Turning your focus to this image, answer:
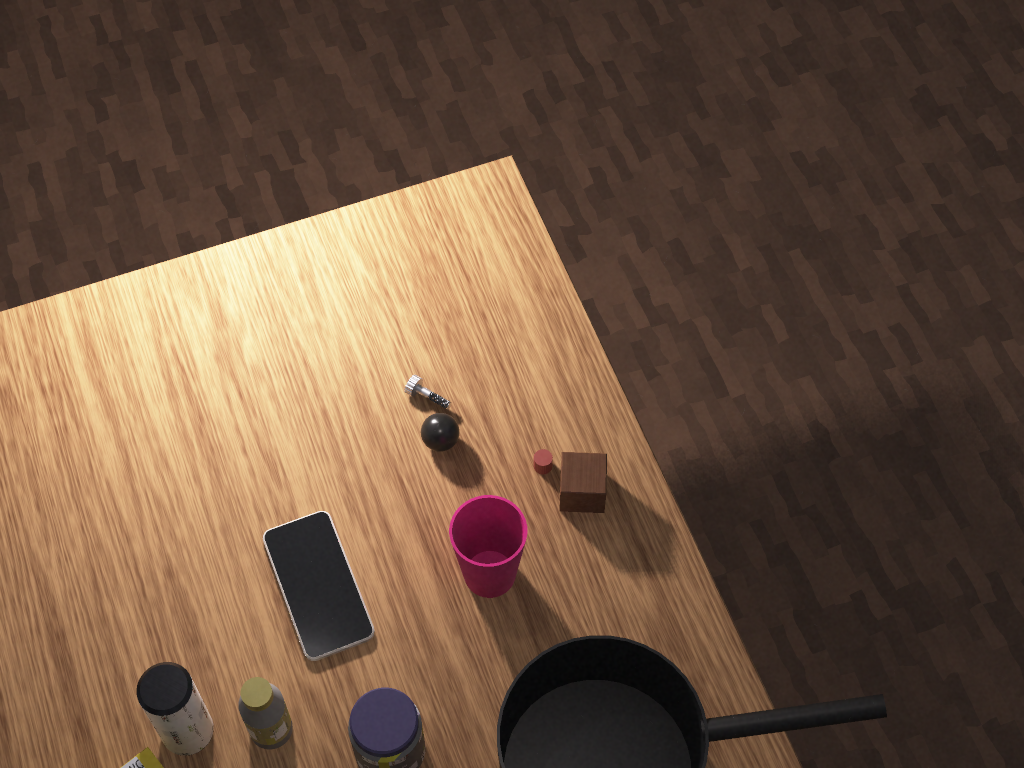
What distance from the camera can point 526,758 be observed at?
65.81 inches

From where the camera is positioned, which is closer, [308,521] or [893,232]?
[308,521]

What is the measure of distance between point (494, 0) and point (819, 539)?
1.23m

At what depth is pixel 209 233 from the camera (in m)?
2.91

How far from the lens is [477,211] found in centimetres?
200.7

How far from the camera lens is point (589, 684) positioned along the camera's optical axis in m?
1.71

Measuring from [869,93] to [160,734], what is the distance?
1.95 meters

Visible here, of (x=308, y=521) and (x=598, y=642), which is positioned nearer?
(x=598, y=642)

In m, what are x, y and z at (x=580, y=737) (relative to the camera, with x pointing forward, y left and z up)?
(1.682, -0.069, -0.357)

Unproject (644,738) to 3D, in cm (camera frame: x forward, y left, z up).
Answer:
(168.1, -13.4, -35.8)

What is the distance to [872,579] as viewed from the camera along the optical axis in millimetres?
2585

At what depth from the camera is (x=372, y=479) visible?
1830mm

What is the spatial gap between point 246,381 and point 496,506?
0.36m

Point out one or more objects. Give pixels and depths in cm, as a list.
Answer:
- phone [318,586]: 175.9 cm
- jar [386,730]: 158.9 cm

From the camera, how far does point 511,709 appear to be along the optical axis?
5.358 feet

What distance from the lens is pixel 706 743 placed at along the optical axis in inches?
61.62

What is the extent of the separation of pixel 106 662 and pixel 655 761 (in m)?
0.57
